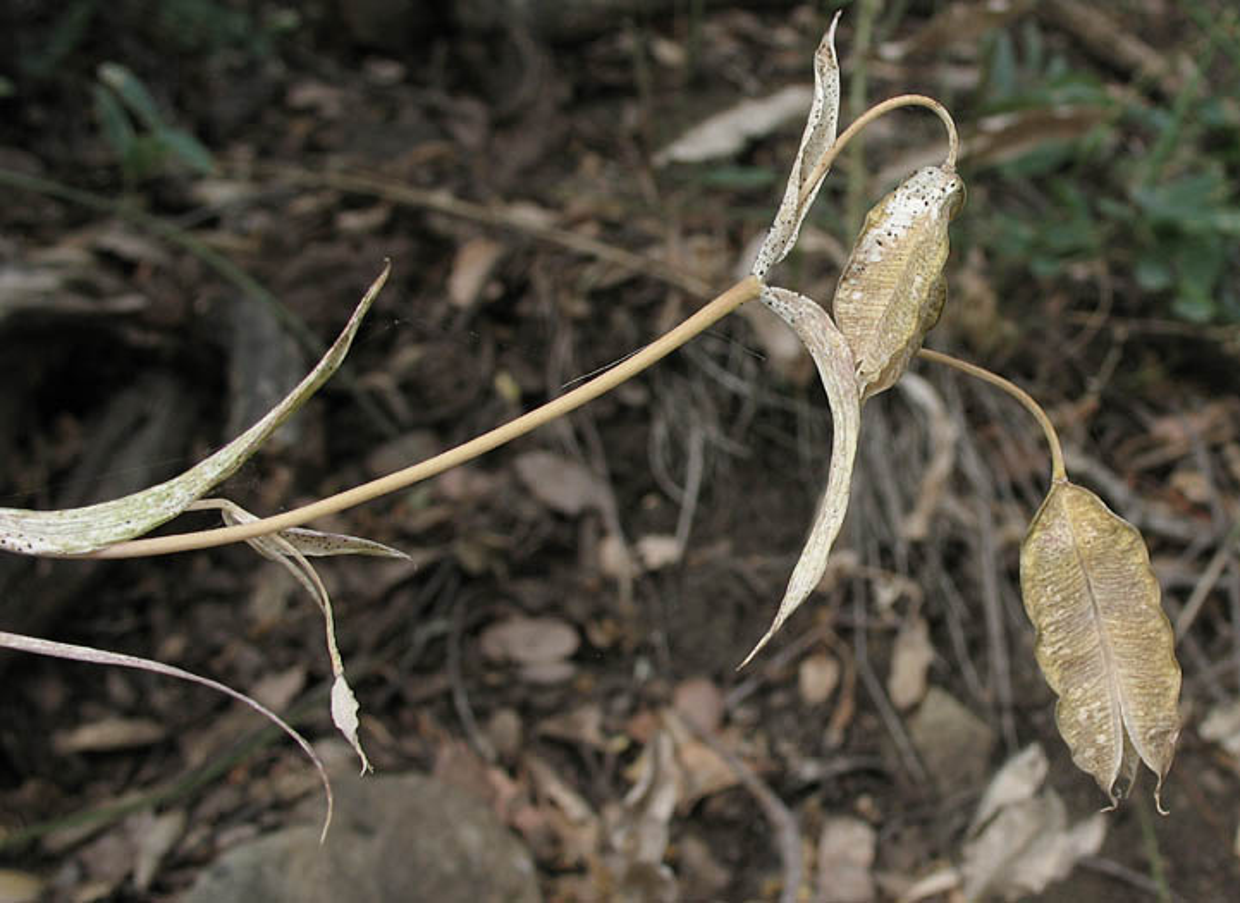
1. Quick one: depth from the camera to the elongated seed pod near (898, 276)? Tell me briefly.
I'd say 209 mm.
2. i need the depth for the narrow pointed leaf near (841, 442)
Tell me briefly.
It's 203 mm away.
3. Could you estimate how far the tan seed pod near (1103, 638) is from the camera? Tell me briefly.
Approximately 219 mm.
